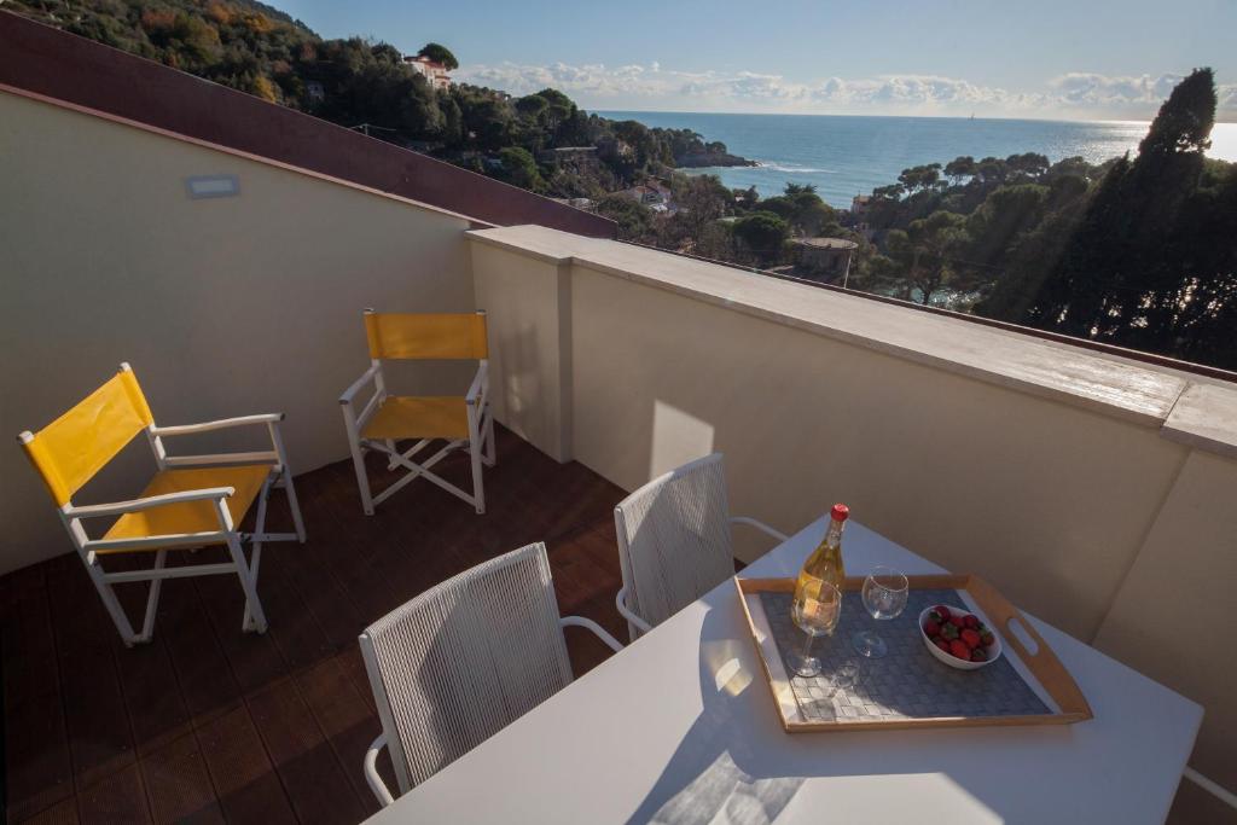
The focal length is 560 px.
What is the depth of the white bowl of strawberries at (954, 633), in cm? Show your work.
Edges: (918, 624), (1001, 650)
Actual size ≈ 17.6 cm
Apparent size = sqrt((1001 - 918)^2 + (650 - 624)^2) = 87 px
Distance = focal length * actual size / apparent size = 560 * 17.6 / 87 = 113.3 cm
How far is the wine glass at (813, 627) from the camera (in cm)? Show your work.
Edges: (821, 579), (802, 676)
Actual size ≈ 19.7 cm
Apparent size = sqrt((821 - 802)^2 + (676 - 579)^2) = 99 px
Distance = focal length * actual size / apparent size = 560 * 19.7 / 99 = 111.4 cm
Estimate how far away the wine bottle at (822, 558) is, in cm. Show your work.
Edges: (844, 504), (795, 601)
Actual size ≈ 23.4 cm
Apparent size = sqrt((844 - 795)^2 + (601 - 504)^2) = 109 px
Distance = focal length * actual size / apparent size = 560 * 23.4 / 109 = 120.2 cm
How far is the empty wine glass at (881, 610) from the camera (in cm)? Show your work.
Edges: (890, 571), (875, 658)
Actual size ≈ 18.7 cm
Apparent size = sqrt((890 - 875)^2 + (658 - 571)^2) = 88 px
Distance = focal length * actual size / apparent size = 560 * 18.7 / 88 = 119.0 cm
